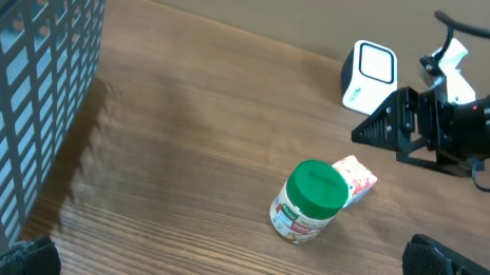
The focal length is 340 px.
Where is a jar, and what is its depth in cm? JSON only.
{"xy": [311, 200], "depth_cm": 36.0}
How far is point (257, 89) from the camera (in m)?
0.61
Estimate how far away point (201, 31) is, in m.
0.70
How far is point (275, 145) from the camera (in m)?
0.52
